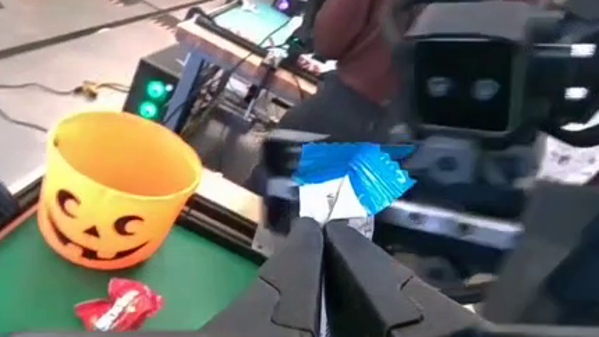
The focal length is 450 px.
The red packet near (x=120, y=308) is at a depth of 46.1 cm.
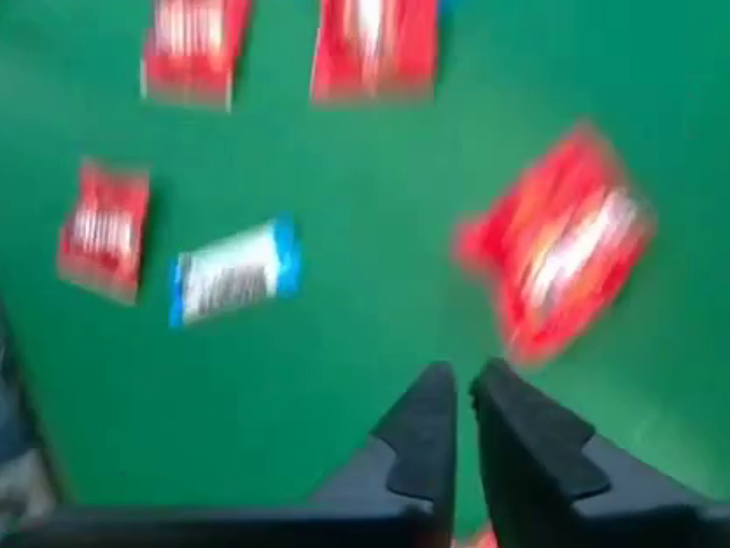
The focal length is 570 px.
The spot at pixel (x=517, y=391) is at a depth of 8.7 cm.
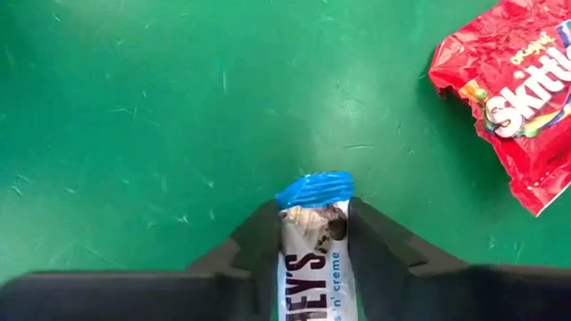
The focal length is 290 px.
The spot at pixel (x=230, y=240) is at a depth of 7.1 cm.
